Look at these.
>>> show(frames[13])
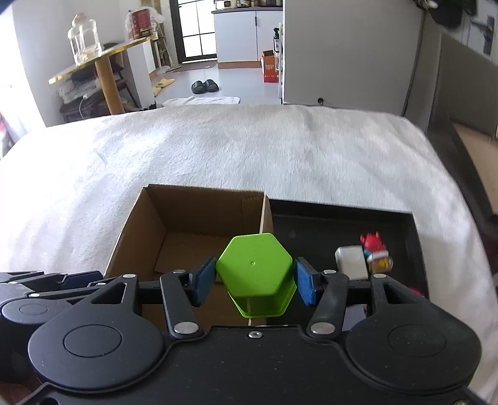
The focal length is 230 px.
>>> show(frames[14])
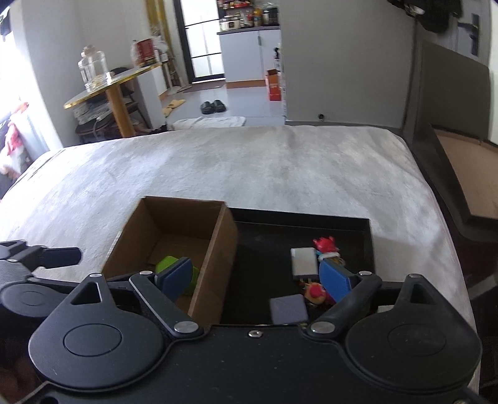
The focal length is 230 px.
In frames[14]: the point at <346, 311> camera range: 6cm
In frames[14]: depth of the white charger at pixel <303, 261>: 33cm
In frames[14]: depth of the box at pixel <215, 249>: 28cm
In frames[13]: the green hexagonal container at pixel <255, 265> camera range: 13cm
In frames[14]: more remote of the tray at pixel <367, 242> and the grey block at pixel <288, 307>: the tray
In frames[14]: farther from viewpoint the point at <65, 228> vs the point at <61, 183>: the point at <61, 183>
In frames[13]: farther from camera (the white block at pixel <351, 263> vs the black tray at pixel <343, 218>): the black tray
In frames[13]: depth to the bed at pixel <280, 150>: 48cm
